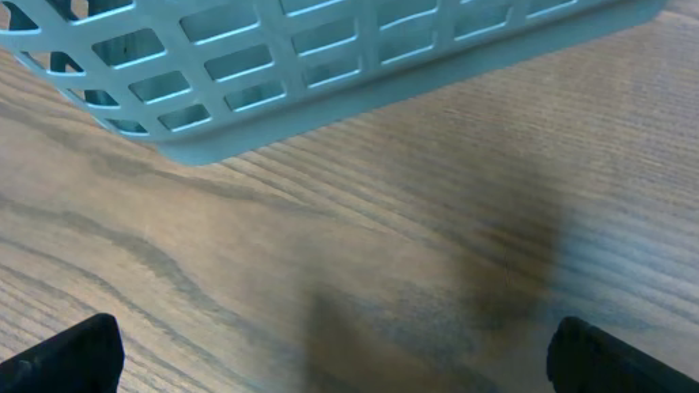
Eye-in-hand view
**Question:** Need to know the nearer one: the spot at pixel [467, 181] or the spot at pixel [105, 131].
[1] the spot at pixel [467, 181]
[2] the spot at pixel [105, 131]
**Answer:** 1

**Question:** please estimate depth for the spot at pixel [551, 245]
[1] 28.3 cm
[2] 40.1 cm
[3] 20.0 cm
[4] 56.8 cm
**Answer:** 3

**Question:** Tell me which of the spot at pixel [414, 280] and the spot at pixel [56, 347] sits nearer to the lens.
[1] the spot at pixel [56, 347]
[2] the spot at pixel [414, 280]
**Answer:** 1

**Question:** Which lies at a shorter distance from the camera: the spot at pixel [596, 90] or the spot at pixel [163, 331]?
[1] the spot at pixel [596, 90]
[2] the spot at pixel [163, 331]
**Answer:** 2

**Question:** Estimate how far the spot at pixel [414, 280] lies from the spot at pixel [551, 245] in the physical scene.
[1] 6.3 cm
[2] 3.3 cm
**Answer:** 1

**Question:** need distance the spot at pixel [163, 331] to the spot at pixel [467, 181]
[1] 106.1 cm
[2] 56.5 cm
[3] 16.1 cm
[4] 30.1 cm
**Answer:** 3

